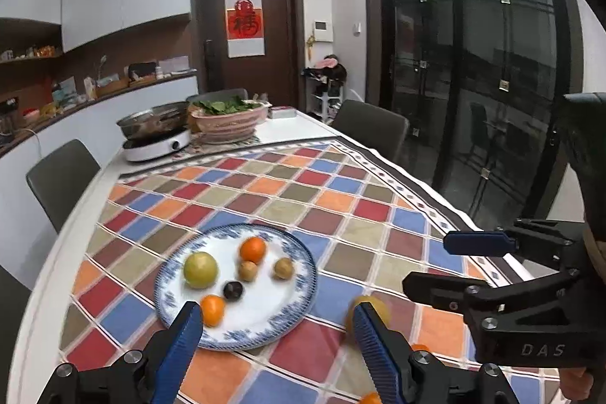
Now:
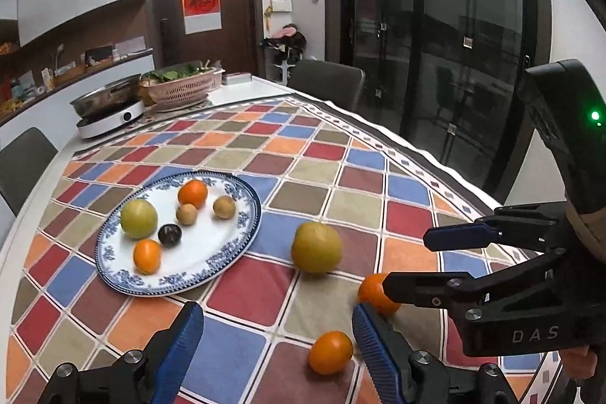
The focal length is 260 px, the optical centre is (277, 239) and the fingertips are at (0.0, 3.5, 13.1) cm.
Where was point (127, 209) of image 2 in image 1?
[190, 262]
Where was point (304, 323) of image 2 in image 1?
[351, 382]
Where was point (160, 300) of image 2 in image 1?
[226, 353]
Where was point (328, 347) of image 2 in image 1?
[370, 403]
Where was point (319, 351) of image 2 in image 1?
out of view
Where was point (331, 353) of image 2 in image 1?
out of view
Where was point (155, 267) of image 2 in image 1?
[220, 322]
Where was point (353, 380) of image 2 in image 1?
out of view
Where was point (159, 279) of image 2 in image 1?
[223, 334]
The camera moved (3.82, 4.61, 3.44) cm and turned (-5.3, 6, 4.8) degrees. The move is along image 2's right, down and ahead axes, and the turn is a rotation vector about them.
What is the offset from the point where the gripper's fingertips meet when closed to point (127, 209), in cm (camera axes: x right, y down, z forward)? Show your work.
Same point in image 1: (190, 262)
Lens distortion: too large to triangulate
Depth: about 27.0 cm
Right of the camera: about -17.9 cm
Down from the camera: about -3.5 cm
Offset = (right, down, depth) - fingertips = (-17.9, -3.5, 27.0) - (0.0, 3.5, 13.1) = (-17.9, -7.0, 13.9) cm
Between the fingers? no
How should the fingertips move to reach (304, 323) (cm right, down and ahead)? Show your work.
Same point in image 1: (351, 382)
Lens distortion: too large to triangulate
Depth: about 21.4 cm
Right of the camera: about 2.2 cm
Down from the camera: about 7.2 cm
Offset = (right, down, depth) - fingertips = (2.2, 7.2, 21.4) - (0.0, 3.5, 13.1) = (2.2, 3.7, 8.3) cm
Between the fingers? no
